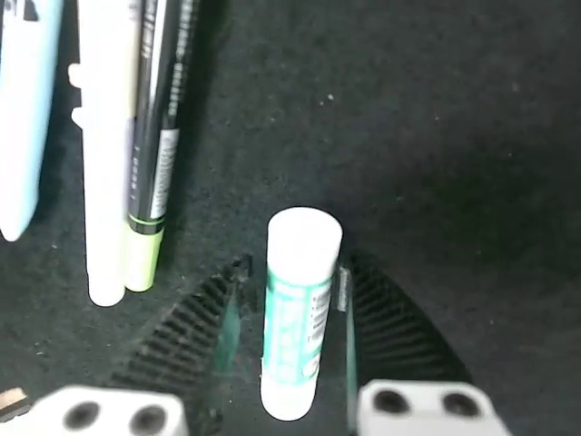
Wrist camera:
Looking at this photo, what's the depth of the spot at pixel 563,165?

107 mm

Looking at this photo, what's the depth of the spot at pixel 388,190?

116 mm

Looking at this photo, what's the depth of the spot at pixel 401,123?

106 mm

